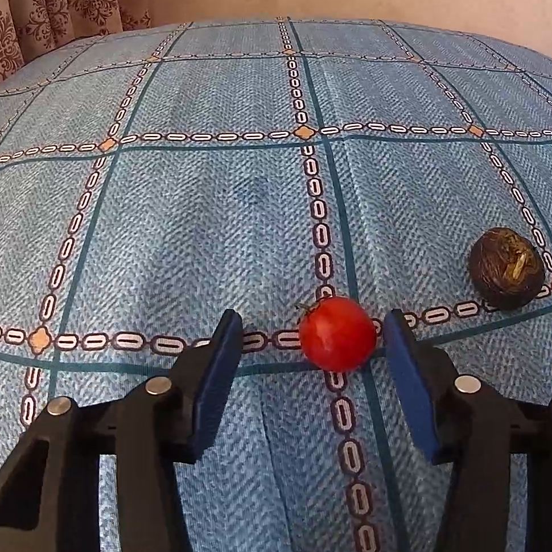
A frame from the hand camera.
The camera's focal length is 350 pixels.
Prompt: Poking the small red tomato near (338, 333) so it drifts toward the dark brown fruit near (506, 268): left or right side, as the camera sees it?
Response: left

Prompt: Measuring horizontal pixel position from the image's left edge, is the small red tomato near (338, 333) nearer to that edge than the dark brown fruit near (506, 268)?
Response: yes

